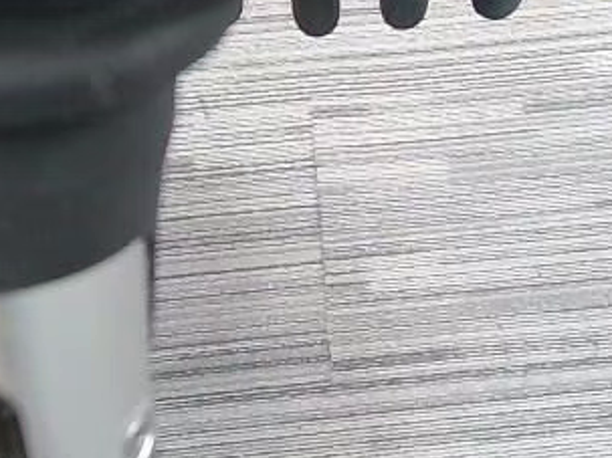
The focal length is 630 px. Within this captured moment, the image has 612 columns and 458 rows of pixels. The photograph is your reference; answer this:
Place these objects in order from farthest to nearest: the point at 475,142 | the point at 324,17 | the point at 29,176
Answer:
the point at 475,142
the point at 324,17
the point at 29,176

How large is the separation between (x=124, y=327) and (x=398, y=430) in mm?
470

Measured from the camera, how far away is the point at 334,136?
1.984 feet

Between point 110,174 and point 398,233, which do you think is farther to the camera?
point 398,233

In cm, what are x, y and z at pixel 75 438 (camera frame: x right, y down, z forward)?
(-2.7, 2.5, 7.6)

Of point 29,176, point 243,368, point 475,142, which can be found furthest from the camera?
point 475,142

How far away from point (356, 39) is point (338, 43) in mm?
19

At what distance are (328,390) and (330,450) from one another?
0.147ft

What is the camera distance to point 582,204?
580 millimetres

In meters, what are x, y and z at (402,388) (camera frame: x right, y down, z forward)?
(0.077, 0.127, 0.521)

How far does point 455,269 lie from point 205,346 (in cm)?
22.4

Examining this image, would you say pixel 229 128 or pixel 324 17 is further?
pixel 229 128

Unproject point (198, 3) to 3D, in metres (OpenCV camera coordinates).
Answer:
(-0.011, -0.022, 0.062)

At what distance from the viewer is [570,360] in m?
0.531

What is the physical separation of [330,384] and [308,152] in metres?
0.213

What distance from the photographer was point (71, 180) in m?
0.060

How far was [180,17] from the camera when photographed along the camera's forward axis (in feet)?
0.197

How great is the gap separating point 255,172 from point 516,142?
0.247m

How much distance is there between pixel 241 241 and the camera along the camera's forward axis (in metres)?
0.566

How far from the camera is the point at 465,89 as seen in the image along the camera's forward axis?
624 millimetres

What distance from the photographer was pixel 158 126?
0.211 feet

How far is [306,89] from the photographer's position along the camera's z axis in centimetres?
62.3

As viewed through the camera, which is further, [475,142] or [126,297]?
[475,142]
